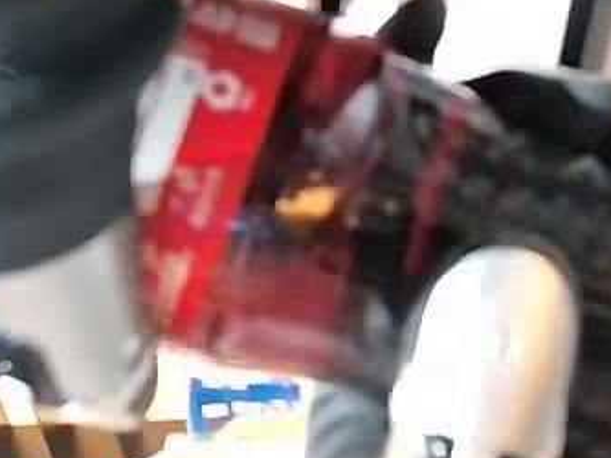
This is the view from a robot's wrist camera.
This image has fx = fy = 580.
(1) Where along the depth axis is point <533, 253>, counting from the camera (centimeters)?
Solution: 8.9 centimeters
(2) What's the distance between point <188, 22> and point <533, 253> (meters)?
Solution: 0.064 meters
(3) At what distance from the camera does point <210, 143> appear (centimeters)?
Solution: 9.3 centimeters
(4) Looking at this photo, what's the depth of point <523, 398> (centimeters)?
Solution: 8.1 centimeters
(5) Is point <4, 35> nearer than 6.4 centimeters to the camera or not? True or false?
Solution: true
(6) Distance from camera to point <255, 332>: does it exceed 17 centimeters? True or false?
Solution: false
